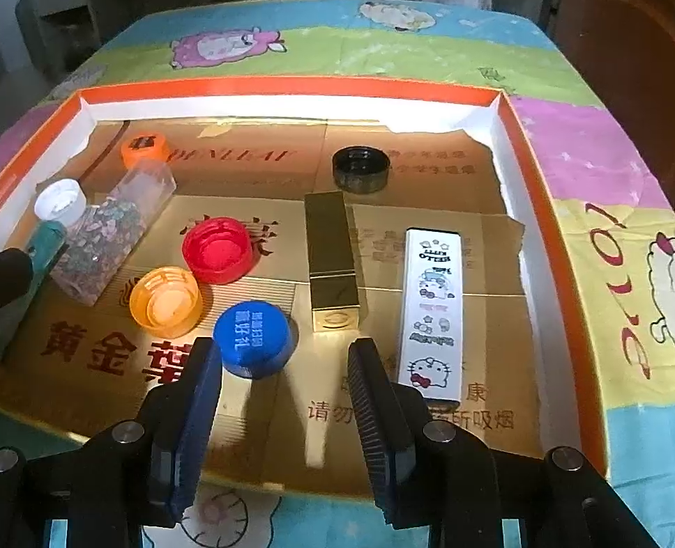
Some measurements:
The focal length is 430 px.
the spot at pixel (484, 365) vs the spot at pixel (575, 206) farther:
The spot at pixel (575, 206).
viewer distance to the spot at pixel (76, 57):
63.3 in.
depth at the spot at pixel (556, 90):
12.8 in.
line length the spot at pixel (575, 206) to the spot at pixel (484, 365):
5.1 in.
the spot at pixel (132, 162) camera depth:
9.1 in.
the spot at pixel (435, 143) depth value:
9.9 in.
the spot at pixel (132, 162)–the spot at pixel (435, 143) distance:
7.3 in.
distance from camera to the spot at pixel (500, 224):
8.1 in.
